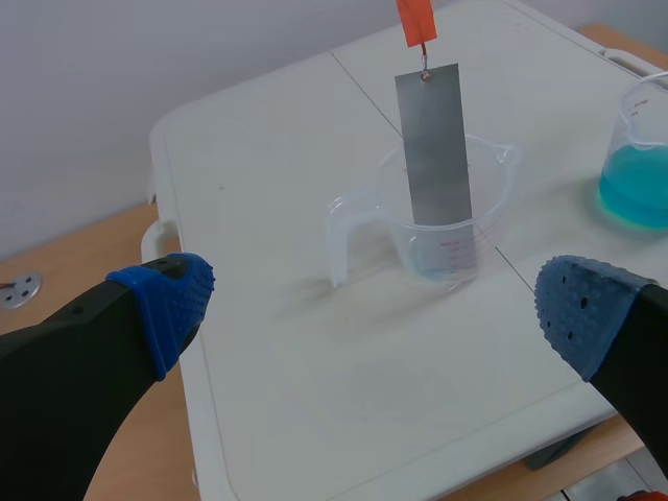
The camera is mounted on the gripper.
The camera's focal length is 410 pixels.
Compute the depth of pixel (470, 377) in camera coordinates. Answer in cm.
27.9 centimeters
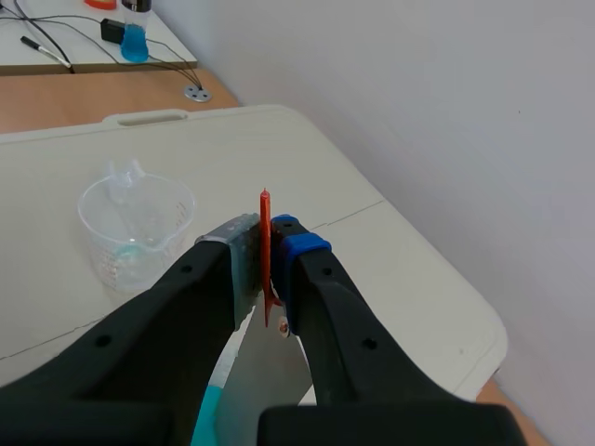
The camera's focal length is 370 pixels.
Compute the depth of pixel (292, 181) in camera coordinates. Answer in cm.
54.6 centimeters
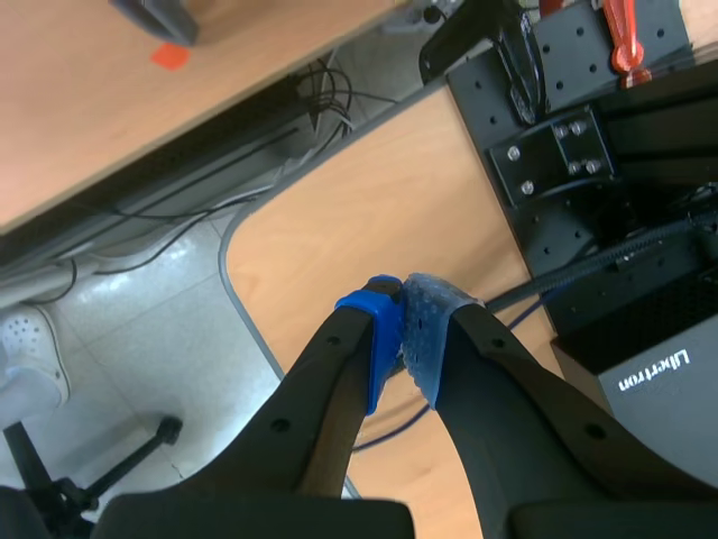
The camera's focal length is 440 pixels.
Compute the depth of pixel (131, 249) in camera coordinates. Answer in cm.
112.6 centimeters
